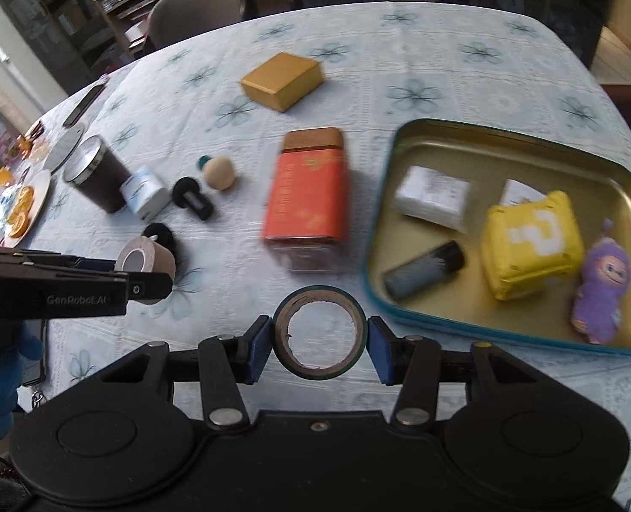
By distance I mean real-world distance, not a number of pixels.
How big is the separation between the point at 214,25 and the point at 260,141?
99.2 cm

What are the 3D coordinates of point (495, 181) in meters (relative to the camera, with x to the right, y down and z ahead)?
(0.184, -0.076, 0.282)

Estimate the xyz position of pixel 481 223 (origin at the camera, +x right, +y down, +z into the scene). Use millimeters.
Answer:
(155, -30, 269)

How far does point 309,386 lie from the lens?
0.25 meters

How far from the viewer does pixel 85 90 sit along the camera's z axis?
729 millimetres

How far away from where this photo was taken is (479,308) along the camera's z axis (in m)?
0.24

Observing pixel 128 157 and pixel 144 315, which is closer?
pixel 144 315

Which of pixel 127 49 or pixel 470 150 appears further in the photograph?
pixel 127 49

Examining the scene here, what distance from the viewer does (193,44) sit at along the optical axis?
604 millimetres

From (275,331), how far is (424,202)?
185 millimetres

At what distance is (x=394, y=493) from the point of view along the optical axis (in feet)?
0.13

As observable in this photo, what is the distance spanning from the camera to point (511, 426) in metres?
0.05

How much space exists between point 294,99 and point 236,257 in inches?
9.05

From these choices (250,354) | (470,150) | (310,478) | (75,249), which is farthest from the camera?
(75,249)

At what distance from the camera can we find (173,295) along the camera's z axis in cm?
31.6

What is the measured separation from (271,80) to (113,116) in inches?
17.01

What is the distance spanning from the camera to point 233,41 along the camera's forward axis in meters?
0.55

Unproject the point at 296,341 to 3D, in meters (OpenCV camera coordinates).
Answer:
(-0.016, 0.073, 0.267)

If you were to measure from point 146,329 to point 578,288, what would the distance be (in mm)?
434

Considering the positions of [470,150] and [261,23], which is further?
[261,23]

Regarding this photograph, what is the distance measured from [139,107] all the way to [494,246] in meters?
0.66

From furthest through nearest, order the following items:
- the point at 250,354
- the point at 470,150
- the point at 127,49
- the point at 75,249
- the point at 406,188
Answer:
the point at 127,49 → the point at 75,249 → the point at 470,150 → the point at 406,188 → the point at 250,354

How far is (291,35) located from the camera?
50.3 cm
